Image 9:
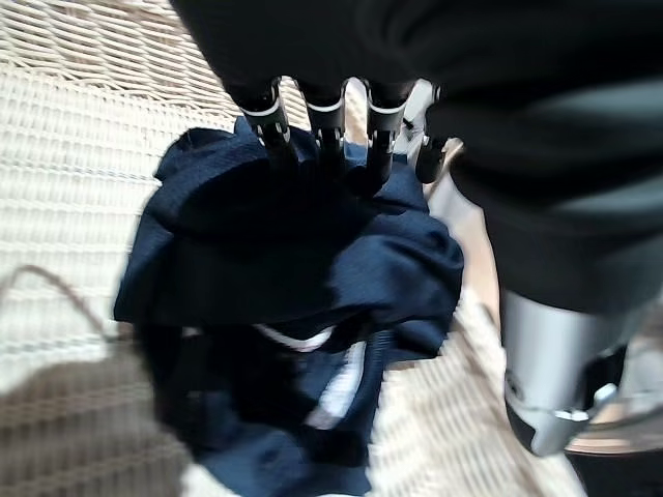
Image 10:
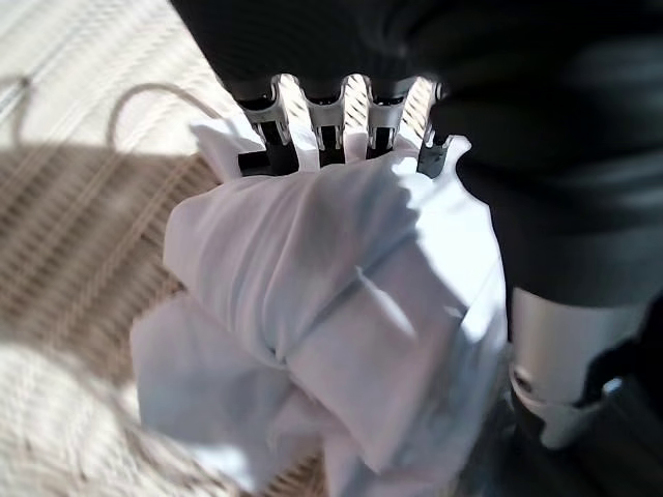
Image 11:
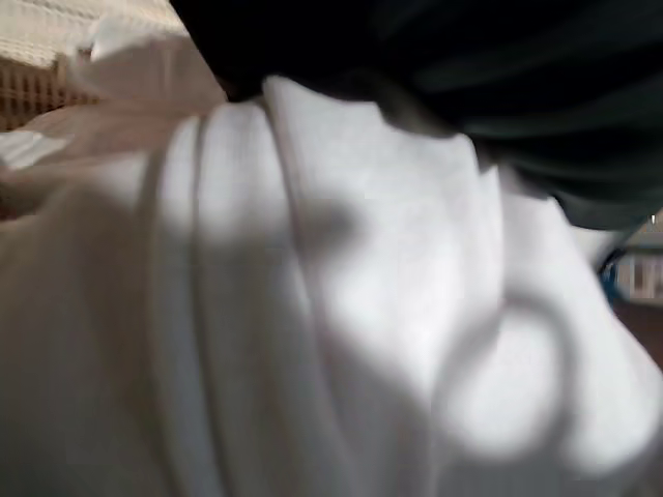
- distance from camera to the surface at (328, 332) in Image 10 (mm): 128
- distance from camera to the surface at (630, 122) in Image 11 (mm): 60
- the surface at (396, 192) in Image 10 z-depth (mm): 133
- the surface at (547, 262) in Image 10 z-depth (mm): 60
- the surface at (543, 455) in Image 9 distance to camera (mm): 118
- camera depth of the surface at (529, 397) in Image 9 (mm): 102
